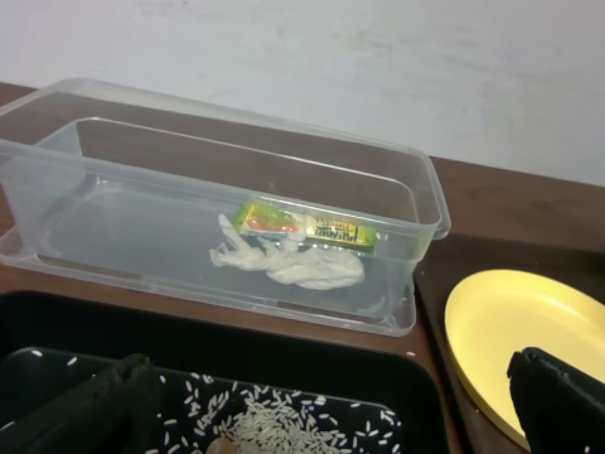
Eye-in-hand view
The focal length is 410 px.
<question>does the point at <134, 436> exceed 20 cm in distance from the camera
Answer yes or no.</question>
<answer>no</answer>
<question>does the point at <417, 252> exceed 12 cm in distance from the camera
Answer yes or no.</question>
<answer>yes</answer>
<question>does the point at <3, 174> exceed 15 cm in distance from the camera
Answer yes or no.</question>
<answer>yes</answer>
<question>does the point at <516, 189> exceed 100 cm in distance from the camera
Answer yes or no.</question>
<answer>no</answer>
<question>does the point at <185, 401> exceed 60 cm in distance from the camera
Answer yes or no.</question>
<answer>no</answer>
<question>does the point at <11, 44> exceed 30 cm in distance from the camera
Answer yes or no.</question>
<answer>yes</answer>
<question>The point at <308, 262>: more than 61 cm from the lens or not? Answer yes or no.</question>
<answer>no</answer>
